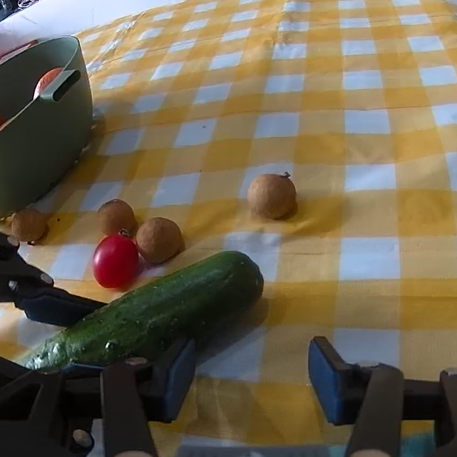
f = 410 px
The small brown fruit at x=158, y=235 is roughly 1 inch across.
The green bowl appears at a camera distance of 10 inches.
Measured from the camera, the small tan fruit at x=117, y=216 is 9 inches away.
